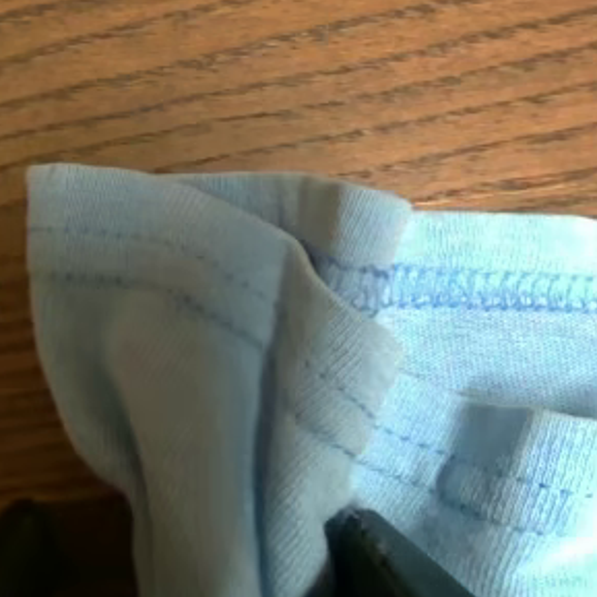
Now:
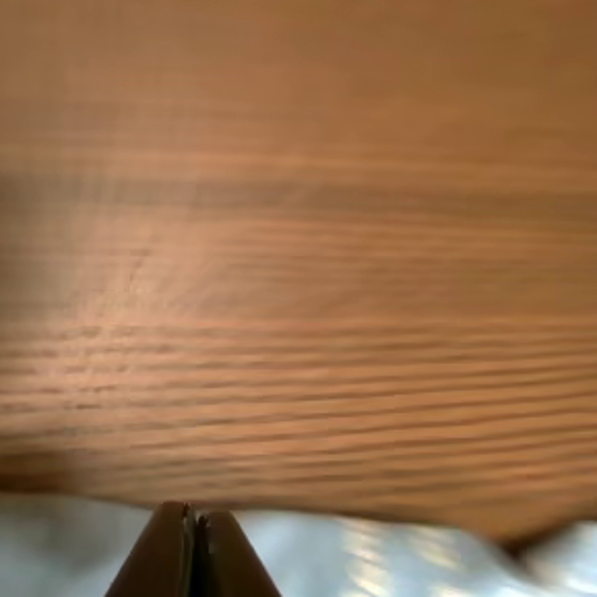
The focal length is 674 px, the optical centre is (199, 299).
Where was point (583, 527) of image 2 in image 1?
out of view
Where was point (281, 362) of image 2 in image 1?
out of view
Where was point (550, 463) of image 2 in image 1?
out of view
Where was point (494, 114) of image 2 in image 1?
out of view
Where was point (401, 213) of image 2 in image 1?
out of view
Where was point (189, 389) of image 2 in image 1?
out of view
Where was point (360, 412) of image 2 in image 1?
out of view
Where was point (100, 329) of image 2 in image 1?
out of view
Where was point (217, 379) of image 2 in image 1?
out of view
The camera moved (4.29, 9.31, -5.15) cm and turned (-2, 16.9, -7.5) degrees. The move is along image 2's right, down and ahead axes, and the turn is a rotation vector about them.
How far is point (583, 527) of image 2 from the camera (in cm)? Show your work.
In image 1: out of view, so can't triangulate
Depth ≈ 20.2 cm
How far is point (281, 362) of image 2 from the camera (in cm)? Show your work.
In image 1: out of view, so can't triangulate
Depth ≈ 17.4 cm
